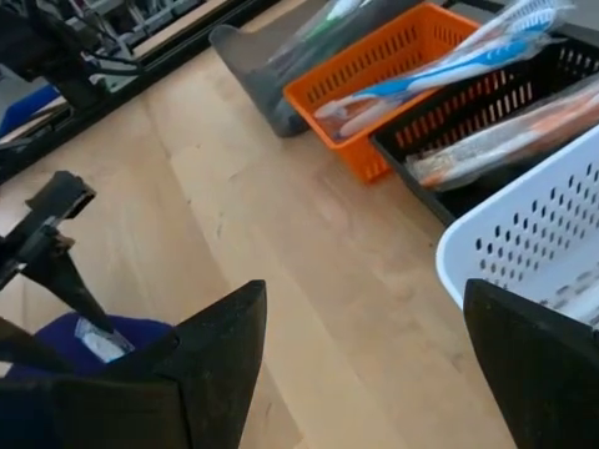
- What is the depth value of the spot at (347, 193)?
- About 33.0cm
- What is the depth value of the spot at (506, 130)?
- About 23.5cm
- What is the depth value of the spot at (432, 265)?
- About 26.2cm
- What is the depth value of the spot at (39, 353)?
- About 28.8cm
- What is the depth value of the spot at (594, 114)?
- About 18.7cm
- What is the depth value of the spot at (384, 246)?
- About 28.5cm
